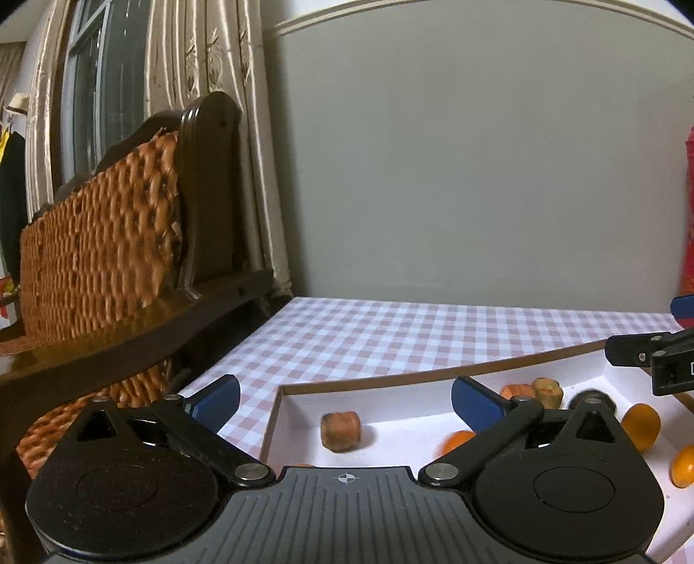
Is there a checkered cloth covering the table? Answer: Yes, there is.
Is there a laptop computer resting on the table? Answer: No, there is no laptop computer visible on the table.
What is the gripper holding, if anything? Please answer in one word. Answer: Nothing
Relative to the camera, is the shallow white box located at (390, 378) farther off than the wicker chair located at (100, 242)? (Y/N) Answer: N
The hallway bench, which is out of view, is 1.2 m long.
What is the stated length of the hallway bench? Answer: The hallway bench is stated to be 1.2 m long.
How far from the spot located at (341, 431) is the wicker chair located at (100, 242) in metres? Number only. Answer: 0.662
